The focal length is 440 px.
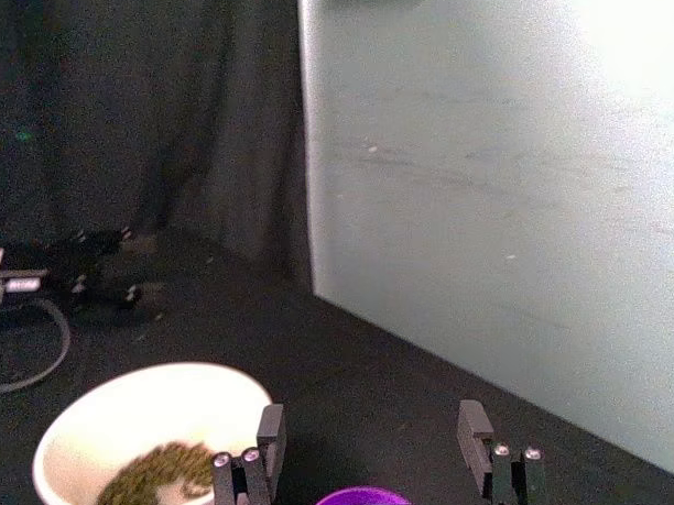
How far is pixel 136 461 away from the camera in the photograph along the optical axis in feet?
1.00

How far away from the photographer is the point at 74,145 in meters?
0.77

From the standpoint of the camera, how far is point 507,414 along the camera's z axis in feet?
1.34

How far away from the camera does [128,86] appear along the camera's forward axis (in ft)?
2.58

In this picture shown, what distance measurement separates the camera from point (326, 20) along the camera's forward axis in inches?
35.42

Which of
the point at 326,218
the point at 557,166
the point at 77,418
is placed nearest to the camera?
the point at 77,418

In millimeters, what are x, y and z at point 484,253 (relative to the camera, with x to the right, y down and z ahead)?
(255, 2, 748)

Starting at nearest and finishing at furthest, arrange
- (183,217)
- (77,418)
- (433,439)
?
(77,418) → (433,439) → (183,217)

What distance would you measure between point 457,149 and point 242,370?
516 mm

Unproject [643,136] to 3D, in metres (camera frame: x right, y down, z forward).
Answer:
(0.397, -0.150, 0.553)

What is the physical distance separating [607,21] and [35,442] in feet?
2.55

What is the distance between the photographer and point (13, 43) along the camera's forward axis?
681 mm

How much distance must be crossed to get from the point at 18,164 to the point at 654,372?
1.04 meters

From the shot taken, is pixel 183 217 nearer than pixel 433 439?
No

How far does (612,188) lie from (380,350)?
0.40 meters

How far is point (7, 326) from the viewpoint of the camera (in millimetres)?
519

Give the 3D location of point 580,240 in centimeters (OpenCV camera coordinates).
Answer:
(36.0, -1.8, 63.2)

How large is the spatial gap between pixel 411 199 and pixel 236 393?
1.968 feet

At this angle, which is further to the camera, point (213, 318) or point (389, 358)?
point (213, 318)

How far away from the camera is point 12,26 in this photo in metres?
0.68

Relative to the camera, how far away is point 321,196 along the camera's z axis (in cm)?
102.1

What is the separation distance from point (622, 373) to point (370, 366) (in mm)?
420
